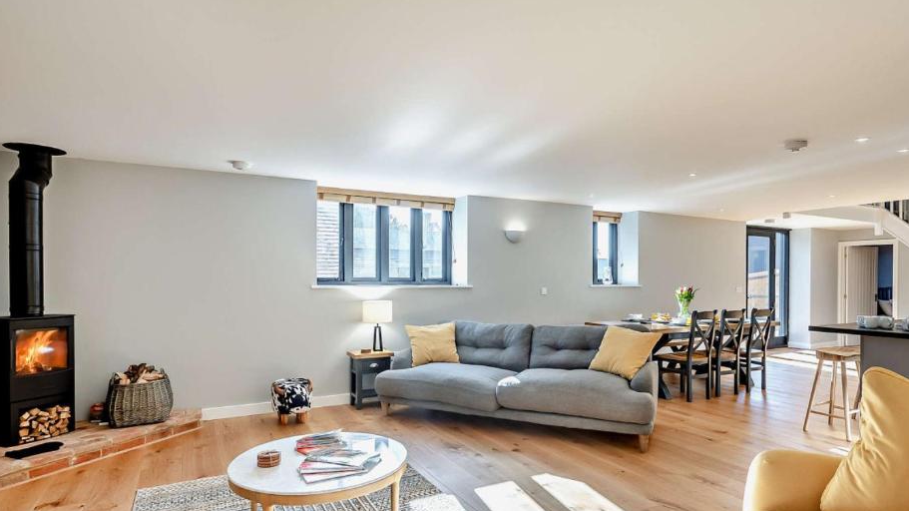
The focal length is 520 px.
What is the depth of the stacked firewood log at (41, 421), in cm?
383.4
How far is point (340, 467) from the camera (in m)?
2.45
